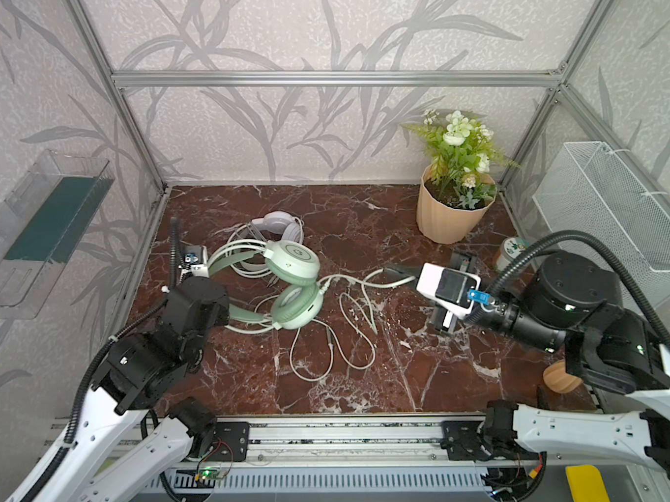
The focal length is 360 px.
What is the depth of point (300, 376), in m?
0.837
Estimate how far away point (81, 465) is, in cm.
40.4
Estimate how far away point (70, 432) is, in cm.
40.8
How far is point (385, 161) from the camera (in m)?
1.223
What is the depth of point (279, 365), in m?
0.859
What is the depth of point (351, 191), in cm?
122.6
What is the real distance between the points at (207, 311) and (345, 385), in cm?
47.6
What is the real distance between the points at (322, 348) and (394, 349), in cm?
17.5
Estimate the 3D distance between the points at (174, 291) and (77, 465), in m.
0.208
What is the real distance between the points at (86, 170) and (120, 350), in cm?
61.6
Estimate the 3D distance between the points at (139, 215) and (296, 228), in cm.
53.9
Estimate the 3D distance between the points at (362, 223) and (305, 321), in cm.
53.7
